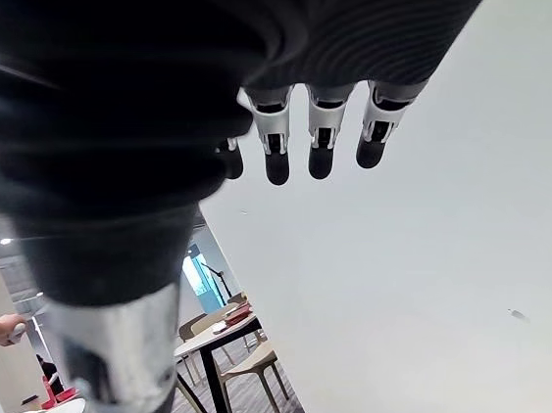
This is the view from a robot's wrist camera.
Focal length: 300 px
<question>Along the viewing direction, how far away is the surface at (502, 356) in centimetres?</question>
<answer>~43.1 centimeters</answer>
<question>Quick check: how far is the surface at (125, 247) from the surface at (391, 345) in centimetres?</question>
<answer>~55.5 centimeters</answer>
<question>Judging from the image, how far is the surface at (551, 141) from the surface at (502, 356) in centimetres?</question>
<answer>~31.2 centimeters</answer>
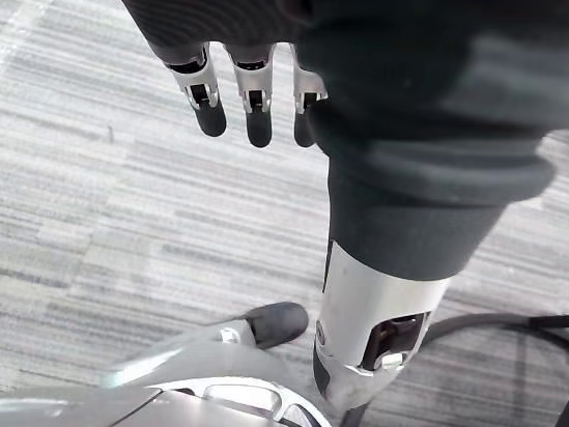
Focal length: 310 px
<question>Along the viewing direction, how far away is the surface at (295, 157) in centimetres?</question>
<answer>~66.0 centimeters</answer>
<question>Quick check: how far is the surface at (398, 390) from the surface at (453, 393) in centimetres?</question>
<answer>~10.3 centimeters</answer>
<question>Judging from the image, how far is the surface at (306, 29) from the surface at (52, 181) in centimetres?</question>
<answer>~63.5 centimeters</answer>
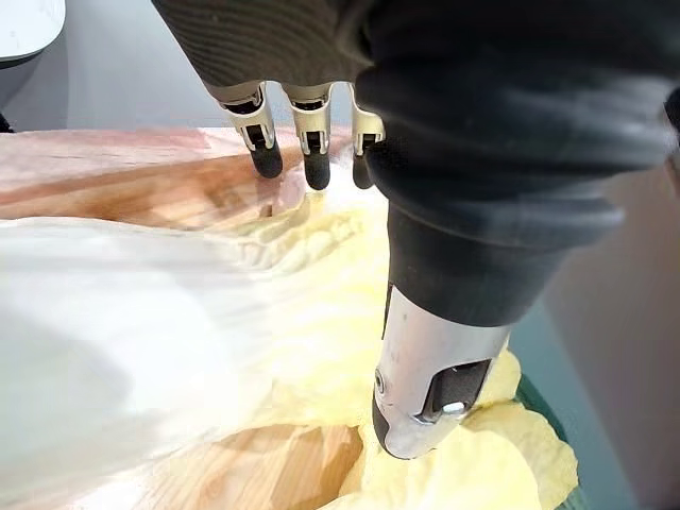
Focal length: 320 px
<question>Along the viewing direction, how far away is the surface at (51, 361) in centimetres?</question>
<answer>~13.4 centimeters</answer>
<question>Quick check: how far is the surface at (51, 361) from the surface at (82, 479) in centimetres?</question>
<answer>~5.1 centimeters</answer>
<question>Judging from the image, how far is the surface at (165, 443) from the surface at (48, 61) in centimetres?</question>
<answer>~81.5 centimeters</answer>
